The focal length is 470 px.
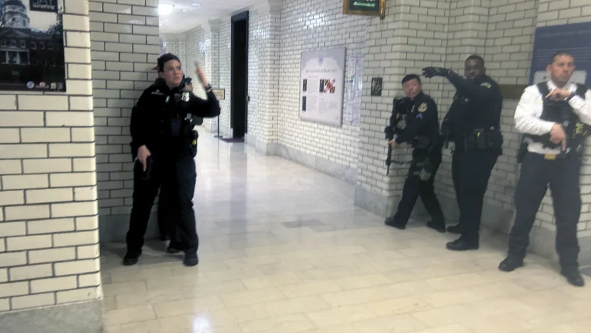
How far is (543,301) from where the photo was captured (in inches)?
140

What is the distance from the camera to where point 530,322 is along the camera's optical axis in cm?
323

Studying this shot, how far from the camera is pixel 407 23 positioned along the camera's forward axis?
17.3 feet

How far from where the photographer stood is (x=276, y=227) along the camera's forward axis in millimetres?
5181

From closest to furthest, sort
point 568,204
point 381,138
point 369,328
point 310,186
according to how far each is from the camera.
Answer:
point 369,328 < point 568,204 < point 381,138 < point 310,186

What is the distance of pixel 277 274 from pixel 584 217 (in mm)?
2754

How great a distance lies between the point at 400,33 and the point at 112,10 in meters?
2.98

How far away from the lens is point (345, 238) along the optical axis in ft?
16.0

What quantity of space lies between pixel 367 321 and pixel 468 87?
2.41m

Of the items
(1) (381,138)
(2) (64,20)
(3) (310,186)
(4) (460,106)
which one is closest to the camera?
(2) (64,20)

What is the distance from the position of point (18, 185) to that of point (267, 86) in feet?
26.6

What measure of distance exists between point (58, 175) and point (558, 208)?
12.3 ft

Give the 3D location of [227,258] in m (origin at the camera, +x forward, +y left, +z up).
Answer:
(4.21, 0.61, -0.82)

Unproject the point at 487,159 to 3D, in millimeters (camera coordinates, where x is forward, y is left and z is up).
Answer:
(4551, -1831, 62)

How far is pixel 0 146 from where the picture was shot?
7.75ft

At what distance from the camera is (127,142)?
14.3 feet

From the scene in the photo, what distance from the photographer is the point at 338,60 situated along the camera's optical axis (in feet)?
26.3

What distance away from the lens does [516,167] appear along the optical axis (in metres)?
4.96

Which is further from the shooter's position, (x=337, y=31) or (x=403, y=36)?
(x=337, y=31)

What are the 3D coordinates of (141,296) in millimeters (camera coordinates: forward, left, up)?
(3386, 1112, -936)

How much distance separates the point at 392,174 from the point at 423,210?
0.70 m

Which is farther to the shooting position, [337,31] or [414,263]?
[337,31]

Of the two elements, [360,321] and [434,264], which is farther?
[434,264]
